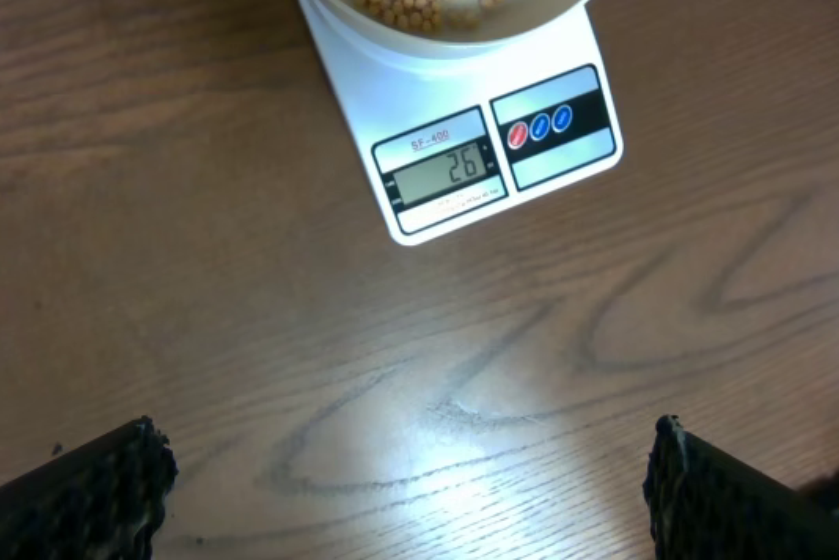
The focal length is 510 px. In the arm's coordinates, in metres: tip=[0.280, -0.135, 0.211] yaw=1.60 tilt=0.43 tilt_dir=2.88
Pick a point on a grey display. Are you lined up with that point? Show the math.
Grey display: at (453, 167)
Where the gripper would land: (366, 317)
Offset right in the picture: about 0.049 m
Offset up in the picture: about 0.088 m
Picture right, in the arm's axes = (cos(yaw), sin(yaw)) = (cos(1.60), sin(1.60)) = (-0.029, 1.000)
Picture up, in the arm's axes = (-sin(yaw), cos(yaw)) = (-1.000, -0.029)
Move = offset right * picture right + offset up * picture up = 0.049 * (-0.029, 1.000) + 0.088 * (-1.000, -0.029) = (-0.089, 0.046) m
New position = tip + move = (0.280, -0.135) + (-0.089, 0.046) = (0.191, -0.089) m
Distance to move = sqrt((-0.089)^2 + 0.046^2) = 0.100 m
Lined up (within 0.02 m)? 0.100 >= 0.02, so no
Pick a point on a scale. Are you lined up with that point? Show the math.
Scale: at (484, 128)
Where the gripper would land: (366, 317)
Offset right in the picture: about 0.065 m
Offset up in the picture: about 0.110 m
Picture right, in the arm's axes = (cos(yaw), sin(yaw)) = (cos(1.60), sin(1.60)) = (-0.029, 1.000)
Picture up, in the arm's axes = (-sin(yaw), cos(yaw)) = (-1.000, -0.029)
Move = offset right * picture right + offset up * picture up = 0.065 * (-0.029, 1.000) + 0.110 * (-1.000, -0.029) = (-0.112, 0.062) m
New position = tip + move = (0.280, -0.135) + (-0.112, 0.062) = (0.168, -0.073) m
Distance to move = sqrt((-0.112)^2 + 0.062^2) = 0.128 m
Lined up (within 0.02 m)? 0.128 >= 0.02, so no
